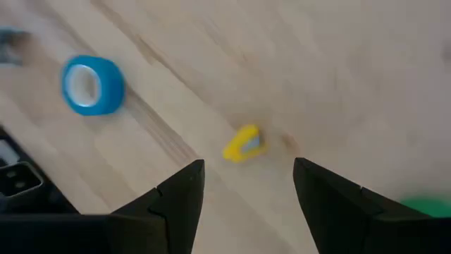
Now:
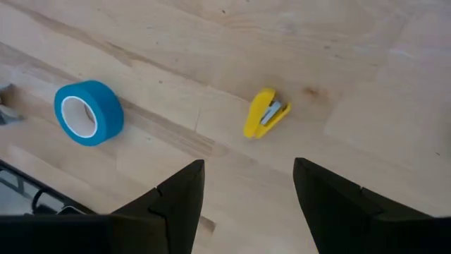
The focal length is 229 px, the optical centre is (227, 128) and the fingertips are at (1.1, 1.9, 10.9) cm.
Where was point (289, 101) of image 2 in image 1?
[267, 142]
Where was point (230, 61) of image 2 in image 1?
[232, 91]
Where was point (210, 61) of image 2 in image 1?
[216, 86]
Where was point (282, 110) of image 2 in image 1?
[259, 147]
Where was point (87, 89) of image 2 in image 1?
[102, 66]
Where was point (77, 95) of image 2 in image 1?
[92, 67]
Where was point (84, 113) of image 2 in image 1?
[88, 84]
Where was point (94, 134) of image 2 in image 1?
[89, 105]
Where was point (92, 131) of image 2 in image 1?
[88, 102]
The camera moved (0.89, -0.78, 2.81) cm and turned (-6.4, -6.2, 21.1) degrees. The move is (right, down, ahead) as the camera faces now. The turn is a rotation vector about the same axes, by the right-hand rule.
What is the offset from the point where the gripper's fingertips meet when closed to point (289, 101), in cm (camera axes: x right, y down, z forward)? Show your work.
Match in image 1: (267, 142)
Lens distortion: small
Without the rotation = (267, 142) rotated by (6.4, 6.2, -21.1) degrees = (290, 97)
Shift in y = 97 − 101 = -4 px, too small to triangulate
Depth by eye ≈ 17.5 cm
Right of the camera = (x − centre x) × depth ÷ focal length = (289 − 227) × 17.5 ÷ 229 = 4.7 cm
Down from the camera = (y − centre y) × depth ÷ focal length = (101 − 128) × 17.5 ÷ 229 = -2.1 cm
From the fingertips = (right, down, depth) − fingertips = (4.7, -2.1, 17.5) − (1.1, 1.9, 10.9) = (3.6, -4.0, 6.6) cm
Between the fingers? no
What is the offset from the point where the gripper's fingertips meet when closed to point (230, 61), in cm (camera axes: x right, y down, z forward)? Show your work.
Match in image 1: (232, 91)
Lens distortion: small
Without the rotation = (232, 91) rotated by (6.4, 6.2, -21.1) degrees = (238, 61)
Shift in x = 238 − 230 = 8 px, too small to triangulate
Depth by eye ≈ 17.7 cm
Right of the camera = (x − centre x) × depth ÷ focal length = (230 − 227) × 17.7 ÷ 229 = 0.2 cm
Down from the camera = (y − centre y) × depth ÷ focal length = (61 − 128) × 17.7 ÷ 229 = -5.2 cm
From the fingertips = (right, down, depth) − fingertips = (0.2, -5.2, 17.7) − (1.1, 1.9, 10.9) = (-0.9, -7.1, 6.8) cm
Between the fingers? no
